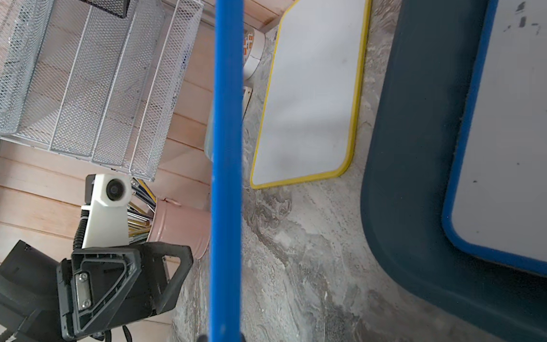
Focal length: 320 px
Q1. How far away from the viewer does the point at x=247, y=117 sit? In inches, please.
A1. The distance between the lens and the point at x=247, y=117 is 24.3 inches.

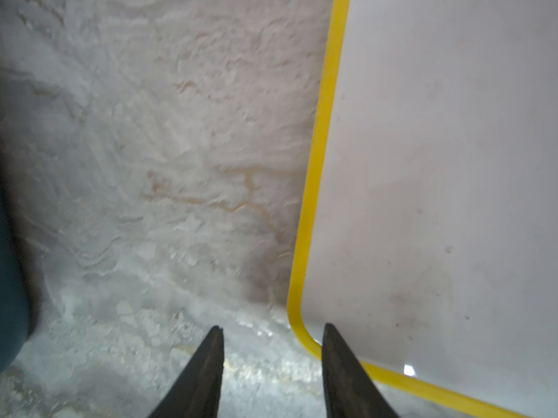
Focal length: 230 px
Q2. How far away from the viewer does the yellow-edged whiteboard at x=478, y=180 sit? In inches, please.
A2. The distance between the lens and the yellow-edged whiteboard at x=478, y=180 is 3.3 inches.

